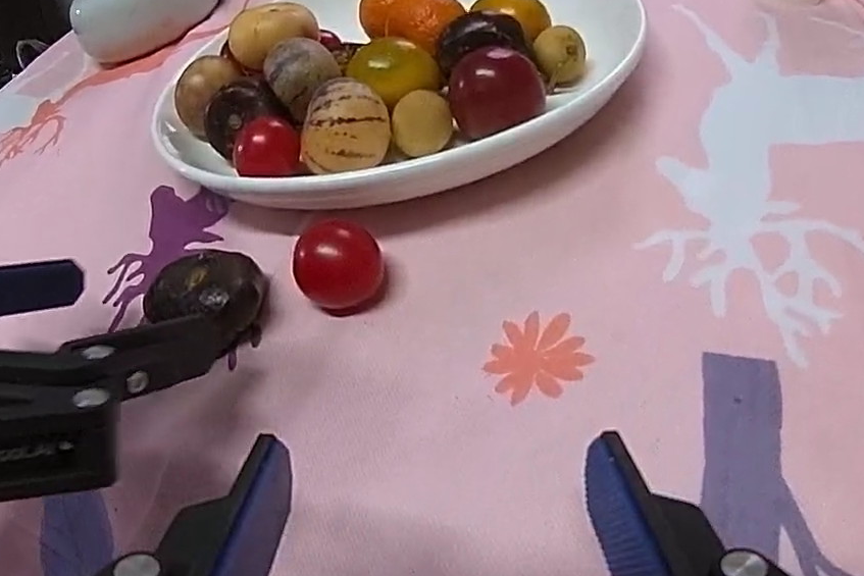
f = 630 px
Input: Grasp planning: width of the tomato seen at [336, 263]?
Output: ~33 millimetres
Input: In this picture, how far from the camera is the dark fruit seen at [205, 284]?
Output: ~213 millimetres
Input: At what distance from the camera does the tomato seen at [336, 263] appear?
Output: ~209 millimetres
